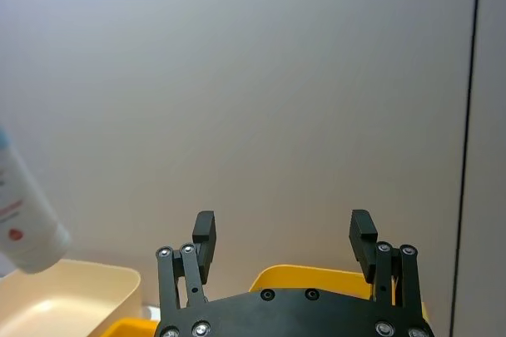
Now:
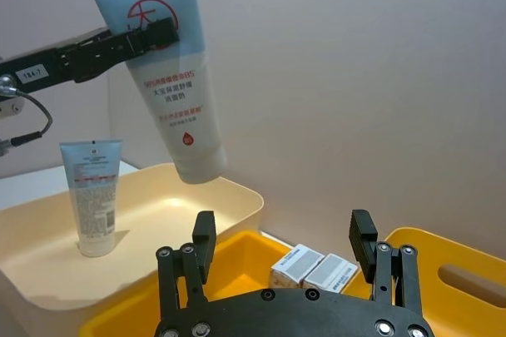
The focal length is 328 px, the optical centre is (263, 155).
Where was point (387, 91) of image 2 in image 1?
[223, 149]
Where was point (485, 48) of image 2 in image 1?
[286, 102]
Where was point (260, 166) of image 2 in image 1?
[130, 242]
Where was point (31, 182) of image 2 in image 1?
out of view
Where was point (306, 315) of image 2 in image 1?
on the gripper
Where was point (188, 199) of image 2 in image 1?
[61, 297]
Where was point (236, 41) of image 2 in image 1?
[74, 123]
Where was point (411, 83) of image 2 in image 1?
[240, 138]
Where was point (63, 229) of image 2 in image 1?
out of view
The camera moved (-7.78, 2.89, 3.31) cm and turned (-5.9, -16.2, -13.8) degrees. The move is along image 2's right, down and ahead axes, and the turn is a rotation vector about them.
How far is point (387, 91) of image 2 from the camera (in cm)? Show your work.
Match in image 1: (223, 149)
Lens distortion: small
Without the rotation = (223, 149) rotated by (5.9, 16.2, 13.8) degrees = (322, 117)
Shift in x = 322 - 387 = -65 px
Pixels from centre = 322 - 263 = 59 px
Depth = (focal length * move right - pixels from centre * move ahead) / shift = (328 * (-7.78) - 59 * 3.31) / (-65) = (-2551.84 - 195.29) / (-65) = -2747.13 / (-65) = 42.3 cm
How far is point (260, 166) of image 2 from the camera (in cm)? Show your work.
Match in image 1: (130, 242)
Lens distortion: small
Without the rotation = (130, 242) rotated by (5.9, 16.2, 13.8) degrees = (219, 181)
Shift in x = 219 - 260 = -41 px
Pixels from centre = 219 - 263 = -44 px
Depth = (focal length * move right - pixels from centre * move ahead) / shift = (328 * (-7.78) - (-44) * 3.31) / (-41) = (-2551.84 - (-145.64)) / (-41) = -2406.2 / (-41) = 58.7 cm
